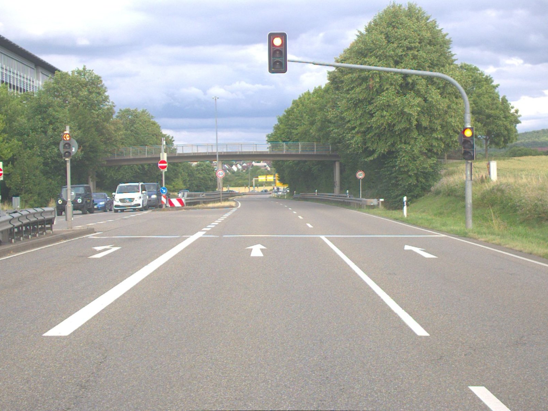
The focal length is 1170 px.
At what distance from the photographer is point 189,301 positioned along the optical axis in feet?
49.1

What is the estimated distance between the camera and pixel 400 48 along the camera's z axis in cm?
7636

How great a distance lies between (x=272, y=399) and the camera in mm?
8256

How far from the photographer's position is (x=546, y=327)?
1254 cm

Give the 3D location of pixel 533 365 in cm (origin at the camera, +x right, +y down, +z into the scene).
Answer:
(222, 137, 1007)

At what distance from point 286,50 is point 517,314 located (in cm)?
2582

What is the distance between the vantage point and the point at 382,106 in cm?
7544

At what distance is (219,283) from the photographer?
17.8 meters

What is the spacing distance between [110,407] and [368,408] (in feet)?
5.76

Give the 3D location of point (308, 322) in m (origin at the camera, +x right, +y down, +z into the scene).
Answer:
(0.38, 1.28, 12.95)

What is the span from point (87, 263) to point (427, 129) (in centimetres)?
5571

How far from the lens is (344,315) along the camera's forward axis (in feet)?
44.8

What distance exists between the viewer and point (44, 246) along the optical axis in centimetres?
2781

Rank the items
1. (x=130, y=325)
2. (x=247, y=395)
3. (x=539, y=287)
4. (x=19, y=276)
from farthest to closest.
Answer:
(x=19, y=276), (x=539, y=287), (x=130, y=325), (x=247, y=395)

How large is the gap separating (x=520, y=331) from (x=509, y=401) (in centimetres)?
411

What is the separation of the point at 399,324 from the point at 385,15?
222 feet

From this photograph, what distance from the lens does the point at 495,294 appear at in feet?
53.3

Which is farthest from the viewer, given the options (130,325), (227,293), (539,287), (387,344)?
(539,287)

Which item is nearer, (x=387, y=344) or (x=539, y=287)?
(x=387, y=344)

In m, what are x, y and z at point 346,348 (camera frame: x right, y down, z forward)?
(0.67, 1.32, 10.90)

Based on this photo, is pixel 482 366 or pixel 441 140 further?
pixel 441 140

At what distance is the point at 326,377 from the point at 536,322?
444 centimetres

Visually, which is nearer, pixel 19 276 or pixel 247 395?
pixel 247 395
